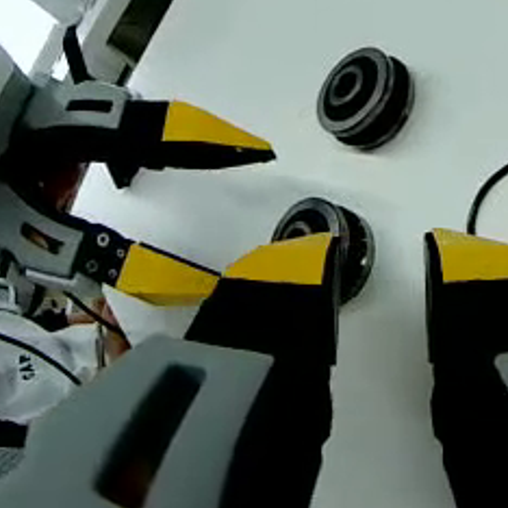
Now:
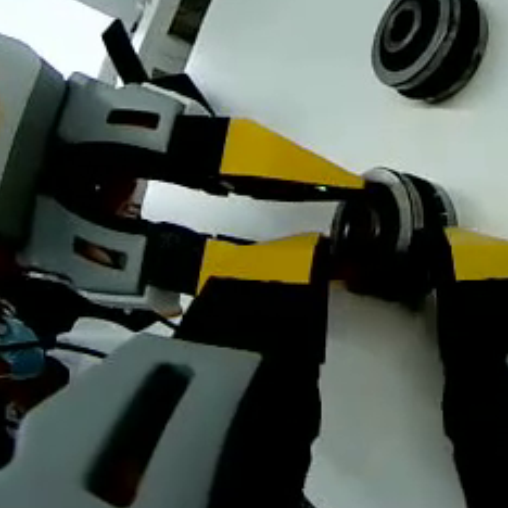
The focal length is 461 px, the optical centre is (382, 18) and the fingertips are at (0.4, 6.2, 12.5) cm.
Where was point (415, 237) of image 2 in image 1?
[341, 254]
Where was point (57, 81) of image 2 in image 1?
[24, 81]
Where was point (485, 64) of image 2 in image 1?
[410, 122]
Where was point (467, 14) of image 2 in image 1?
[400, 82]
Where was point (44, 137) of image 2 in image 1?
[11, 124]
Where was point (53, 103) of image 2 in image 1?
[20, 97]
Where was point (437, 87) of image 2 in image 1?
[368, 138]
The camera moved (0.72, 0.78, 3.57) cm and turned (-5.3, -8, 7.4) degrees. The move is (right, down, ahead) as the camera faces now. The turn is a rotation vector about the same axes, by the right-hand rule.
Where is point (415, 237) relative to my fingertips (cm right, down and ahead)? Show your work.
Same point in image 1: (341, 254)
Lens distortion: too large to triangulate
Depth: about 11.7 cm
Right of the camera: about 0.9 cm
Down from the camera: about 6.1 cm
Offset = (right, down, depth) - fingertips = (0.9, 6.1, 11.7) - (0.4, 6.2, 12.5) = (0.5, -0.1, -0.8) cm
Would closing now pinch that exact spot? yes
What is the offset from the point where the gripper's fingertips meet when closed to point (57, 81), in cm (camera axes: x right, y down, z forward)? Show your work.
Same point in image 1: (24, 81)
Lens distortion: too large to triangulate
Depth: about 15.1 cm
Right of the camera: about -13.1 cm
Down from the camera: about 2.5 cm
Offset = (right, down, depth) - fingertips = (-13.1, 2.5, 15.1) - (0.4, 6.2, 12.5) = (-13.5, -3.7, 2.6) cm
Would closing now pinch that exact spot? no
